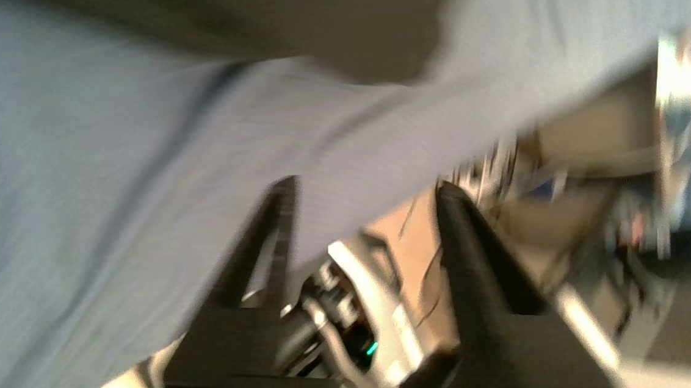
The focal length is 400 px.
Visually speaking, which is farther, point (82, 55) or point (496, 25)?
point (496, 25)

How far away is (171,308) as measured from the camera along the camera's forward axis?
273mm

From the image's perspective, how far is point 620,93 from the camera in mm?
1038

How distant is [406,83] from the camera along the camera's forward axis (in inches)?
14.18

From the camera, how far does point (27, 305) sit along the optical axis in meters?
0.209

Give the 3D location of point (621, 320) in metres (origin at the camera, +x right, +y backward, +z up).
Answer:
(0.343, -0.496, -0.158)

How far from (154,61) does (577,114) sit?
122.3 cm

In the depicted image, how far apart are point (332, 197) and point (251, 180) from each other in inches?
3.26

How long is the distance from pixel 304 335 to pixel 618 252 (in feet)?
1.819

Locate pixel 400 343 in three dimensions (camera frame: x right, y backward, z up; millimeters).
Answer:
(128, -926, -350)

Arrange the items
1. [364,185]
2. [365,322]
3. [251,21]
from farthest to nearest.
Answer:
[365,322] > [364,185] > [251,21]

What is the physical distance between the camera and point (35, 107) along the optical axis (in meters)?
0.202

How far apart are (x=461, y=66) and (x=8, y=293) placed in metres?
0.424

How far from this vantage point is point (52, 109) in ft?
0.680

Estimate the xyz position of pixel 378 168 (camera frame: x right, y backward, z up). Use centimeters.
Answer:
(3.1, -37.7, 2.4)

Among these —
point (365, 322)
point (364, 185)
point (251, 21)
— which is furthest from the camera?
point (365, 322)

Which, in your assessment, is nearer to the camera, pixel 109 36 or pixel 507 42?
pixel 109 36

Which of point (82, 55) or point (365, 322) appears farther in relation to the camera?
point (365, 322)

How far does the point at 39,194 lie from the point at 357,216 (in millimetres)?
245

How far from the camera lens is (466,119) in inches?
17.95

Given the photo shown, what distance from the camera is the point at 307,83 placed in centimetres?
30.0

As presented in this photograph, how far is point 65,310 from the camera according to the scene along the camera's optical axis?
8.71 inches

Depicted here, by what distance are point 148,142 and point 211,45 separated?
0.073m
